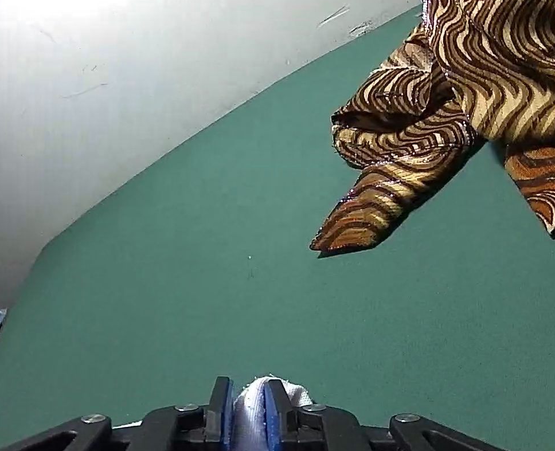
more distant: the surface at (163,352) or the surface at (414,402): surface at (163,352)
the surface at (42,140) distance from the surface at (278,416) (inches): 23.4
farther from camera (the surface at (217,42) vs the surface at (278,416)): surface at (217,42)
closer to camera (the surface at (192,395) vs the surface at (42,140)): surface at (192,395)
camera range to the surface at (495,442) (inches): 5.8
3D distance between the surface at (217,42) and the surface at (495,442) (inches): 19.4
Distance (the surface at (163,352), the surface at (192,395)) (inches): 2.7
